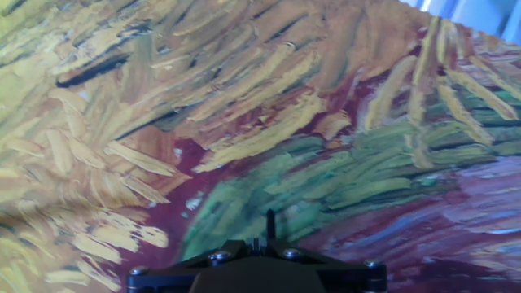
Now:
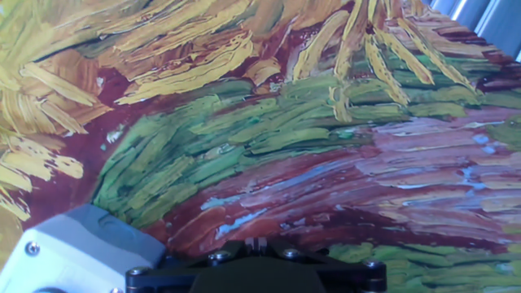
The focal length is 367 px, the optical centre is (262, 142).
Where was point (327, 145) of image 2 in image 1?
[409, 194]
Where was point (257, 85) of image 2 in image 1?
[328, 140]
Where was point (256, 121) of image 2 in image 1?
[330, 176]
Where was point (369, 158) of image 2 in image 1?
[457, 204]
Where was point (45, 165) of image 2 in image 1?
[132, 237]
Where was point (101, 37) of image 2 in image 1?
[176, 110]
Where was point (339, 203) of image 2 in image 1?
[427, 254]
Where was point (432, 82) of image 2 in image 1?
[516, 118]
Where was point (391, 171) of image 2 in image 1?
[482, 216]
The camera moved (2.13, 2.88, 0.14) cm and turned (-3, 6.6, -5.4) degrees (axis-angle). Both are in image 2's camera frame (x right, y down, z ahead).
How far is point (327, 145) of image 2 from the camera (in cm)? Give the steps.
In image 1: (409, 194)
Lens distortion: small
Corrected for the turn = (409, 194) rotated by (3, -6.6, 5.4) degrees = (357, 184)
Parallax in y = 184 - 145 = 39 px
Pixels from centre = 184 - 142 = 42 px
Depth = (focal length * move down - pixels from centre * move ahead) / parallax = (367 * 2.88 - 42 * 0.14) / 39 = (1056.96 - 5.88) / 39 = 1051.08 / 39 = 27.0 cm
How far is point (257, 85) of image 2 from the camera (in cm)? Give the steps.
In image 1: (328, 140)
Lens distortion: small
Corrected for the turn = (328, 140) rotated by (3, -6.6, 5.4) degrees = (286, 125)
Parallax in y = 125 - 85 = 40 px
Pixels from centre = 125 - 142 = -17 px
Depth = (focal length * move down - pixels from centre * move ahead) / parallax = (367 * 2.88 - (-17) * 0.14) / 40 = (1056.96 - (-2.38)) / 40 = 1059.34 / 40 = 26.5 cm
